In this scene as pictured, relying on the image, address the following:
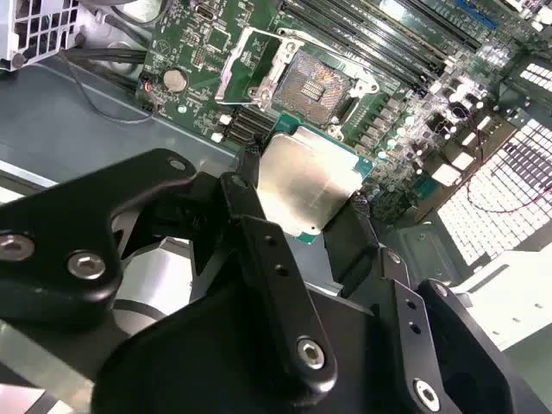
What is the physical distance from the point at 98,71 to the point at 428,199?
34.8 centimetres

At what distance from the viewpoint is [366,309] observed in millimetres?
94

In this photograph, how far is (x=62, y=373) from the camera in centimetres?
5.6

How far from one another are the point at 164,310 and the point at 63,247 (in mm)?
358

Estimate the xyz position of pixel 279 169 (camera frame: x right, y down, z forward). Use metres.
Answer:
(0.002, -0.015, 0.145)

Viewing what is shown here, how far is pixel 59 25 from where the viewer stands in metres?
0.268

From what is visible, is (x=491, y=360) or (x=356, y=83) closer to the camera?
(x=491, y=360)

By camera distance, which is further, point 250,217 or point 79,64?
point 79,64

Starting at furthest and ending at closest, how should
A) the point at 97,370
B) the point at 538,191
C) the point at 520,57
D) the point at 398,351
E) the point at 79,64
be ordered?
the point at 79,64, the point at 520,57, the point at 538,191, the point at 398,351, the point at 97,370

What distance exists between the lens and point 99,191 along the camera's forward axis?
80mm

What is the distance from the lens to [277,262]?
81 mm

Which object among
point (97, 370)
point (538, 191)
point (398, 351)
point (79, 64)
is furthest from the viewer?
point (79, 64)

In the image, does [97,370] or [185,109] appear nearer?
[97,370]

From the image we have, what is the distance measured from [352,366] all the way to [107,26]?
1.114 feet

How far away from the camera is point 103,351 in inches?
2.32

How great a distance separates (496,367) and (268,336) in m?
0.065

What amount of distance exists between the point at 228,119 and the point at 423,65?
176 millimetres

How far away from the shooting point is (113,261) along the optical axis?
6.5cm

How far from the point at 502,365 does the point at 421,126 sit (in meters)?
0.276

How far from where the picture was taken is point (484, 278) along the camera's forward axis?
0.826 feet

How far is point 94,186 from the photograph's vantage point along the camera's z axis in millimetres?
80

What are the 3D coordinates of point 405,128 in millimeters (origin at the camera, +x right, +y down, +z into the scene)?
(126, -73, 327)

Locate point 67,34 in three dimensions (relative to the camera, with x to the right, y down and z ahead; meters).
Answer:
(-0.175, -0.144, 0.285)
